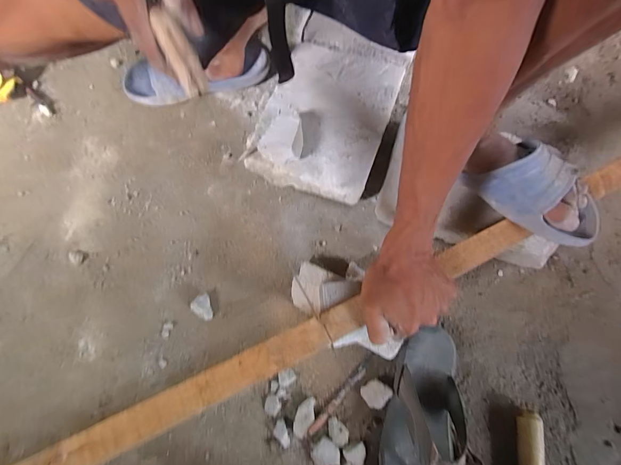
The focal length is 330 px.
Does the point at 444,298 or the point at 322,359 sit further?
the point at 322,359

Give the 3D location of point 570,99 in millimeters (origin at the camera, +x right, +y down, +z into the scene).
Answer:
(526, -269, 666)

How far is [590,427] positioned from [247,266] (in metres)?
0.60

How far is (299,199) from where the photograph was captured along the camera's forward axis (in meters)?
0.60

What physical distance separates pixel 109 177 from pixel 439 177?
0.58 metres

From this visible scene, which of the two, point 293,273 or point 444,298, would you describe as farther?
point 293,273

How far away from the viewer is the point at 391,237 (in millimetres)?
355

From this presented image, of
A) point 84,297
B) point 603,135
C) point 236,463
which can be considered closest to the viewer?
point 236,463

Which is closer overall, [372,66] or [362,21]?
[362,21]

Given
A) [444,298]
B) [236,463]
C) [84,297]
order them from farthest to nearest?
[84,297] > [236,463] > [444,298]

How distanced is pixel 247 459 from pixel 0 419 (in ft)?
1.28

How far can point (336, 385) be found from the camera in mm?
524

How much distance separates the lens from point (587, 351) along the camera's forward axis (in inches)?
21.38

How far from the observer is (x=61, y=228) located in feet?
1.91

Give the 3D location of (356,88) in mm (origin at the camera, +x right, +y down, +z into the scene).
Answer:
(79, -247, 563)

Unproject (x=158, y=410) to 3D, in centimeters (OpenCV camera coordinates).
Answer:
(-15.5, 18.1, 33.5)

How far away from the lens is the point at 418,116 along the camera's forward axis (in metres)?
0.28

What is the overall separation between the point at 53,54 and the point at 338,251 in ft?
1.61

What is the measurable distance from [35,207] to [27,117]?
0.625 ft

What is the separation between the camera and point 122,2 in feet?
0.88

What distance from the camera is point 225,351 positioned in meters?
0.53

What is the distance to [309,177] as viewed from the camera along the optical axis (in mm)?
523

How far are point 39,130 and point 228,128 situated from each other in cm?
36.5
